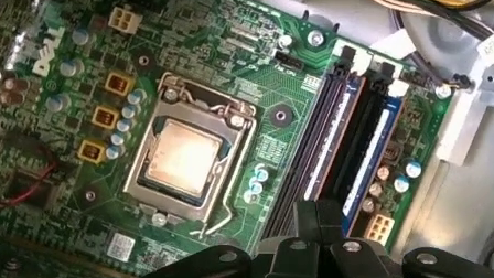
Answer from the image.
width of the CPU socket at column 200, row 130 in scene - 5 centimeters
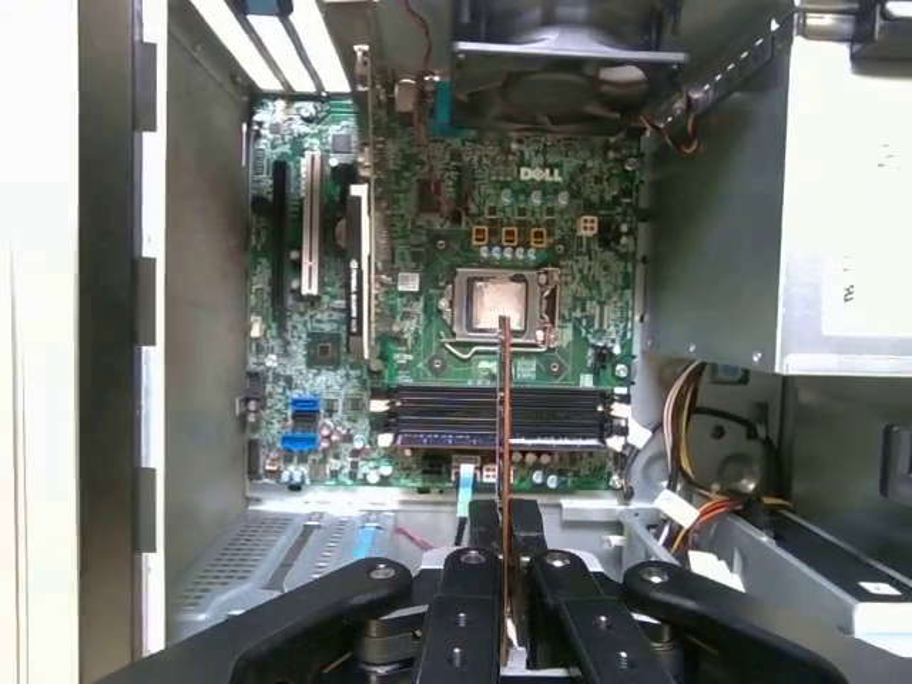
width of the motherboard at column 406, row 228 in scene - 24 centimeters
